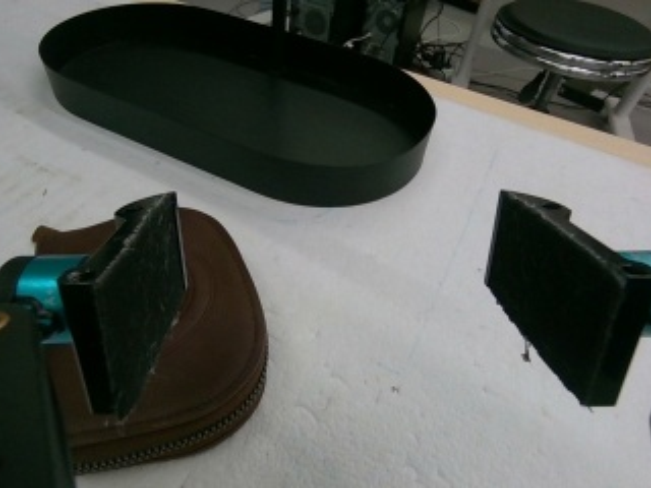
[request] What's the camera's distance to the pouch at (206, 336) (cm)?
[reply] 15.9 cm.
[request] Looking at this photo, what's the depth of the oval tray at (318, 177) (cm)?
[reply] 24.3 cm.
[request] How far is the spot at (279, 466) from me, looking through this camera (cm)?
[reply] 15.8 cm.
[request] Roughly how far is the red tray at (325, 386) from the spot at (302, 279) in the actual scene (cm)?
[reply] I can't tell, because I don't see any red tray.
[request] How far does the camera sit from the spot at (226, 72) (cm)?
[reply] 36.1 cm.
